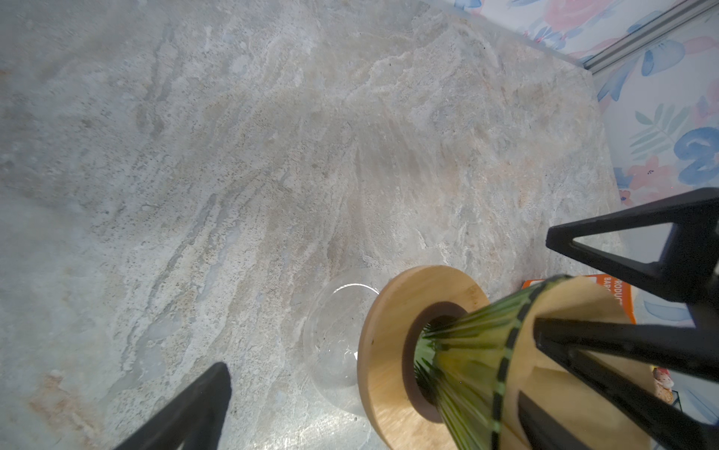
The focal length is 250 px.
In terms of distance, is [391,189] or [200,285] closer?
[200,285]

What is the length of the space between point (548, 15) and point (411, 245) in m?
0.54

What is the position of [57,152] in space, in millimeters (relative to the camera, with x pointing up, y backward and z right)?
(51, -177, -209)

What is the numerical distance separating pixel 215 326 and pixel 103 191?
4.89 inches

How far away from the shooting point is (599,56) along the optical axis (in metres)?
0.61

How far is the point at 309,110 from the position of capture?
266mm

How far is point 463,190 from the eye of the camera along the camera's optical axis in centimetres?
35.0

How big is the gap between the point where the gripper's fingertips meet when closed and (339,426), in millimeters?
184

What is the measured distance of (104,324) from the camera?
174 mm

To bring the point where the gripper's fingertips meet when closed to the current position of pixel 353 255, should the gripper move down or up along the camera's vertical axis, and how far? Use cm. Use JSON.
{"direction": "up", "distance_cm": 2.6}

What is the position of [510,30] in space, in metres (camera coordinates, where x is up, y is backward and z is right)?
(0.368, -0.496, 0.309)

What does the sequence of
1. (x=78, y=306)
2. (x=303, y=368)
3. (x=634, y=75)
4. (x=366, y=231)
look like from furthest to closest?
(x=634, y=75), (x=366, y=231), (x=303, y=368), (x=78, y=306)

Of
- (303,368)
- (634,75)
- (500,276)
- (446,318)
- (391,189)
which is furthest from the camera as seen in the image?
(634,75)

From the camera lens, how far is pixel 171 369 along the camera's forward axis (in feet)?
0.61

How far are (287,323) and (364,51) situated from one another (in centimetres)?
30.4

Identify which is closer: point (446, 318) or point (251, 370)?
point (446, 318)

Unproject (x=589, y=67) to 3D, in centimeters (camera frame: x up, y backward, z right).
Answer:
(37.8, -62.6, 58.6)

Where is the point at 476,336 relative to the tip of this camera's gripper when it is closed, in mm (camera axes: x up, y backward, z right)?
(12, -5, 49)

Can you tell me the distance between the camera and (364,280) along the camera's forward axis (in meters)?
0.27

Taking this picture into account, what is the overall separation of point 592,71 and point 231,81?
0.85 meters

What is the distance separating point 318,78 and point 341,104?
0.04 metres

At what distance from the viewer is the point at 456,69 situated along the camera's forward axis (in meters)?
0.38

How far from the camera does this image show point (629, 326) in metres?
0.10

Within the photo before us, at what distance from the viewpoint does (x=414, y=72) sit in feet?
1.12

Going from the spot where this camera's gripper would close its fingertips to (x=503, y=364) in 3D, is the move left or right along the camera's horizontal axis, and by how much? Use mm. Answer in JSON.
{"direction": "right", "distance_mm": 46}

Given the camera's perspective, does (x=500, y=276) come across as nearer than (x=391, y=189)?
No

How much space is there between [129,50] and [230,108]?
80 millimetres
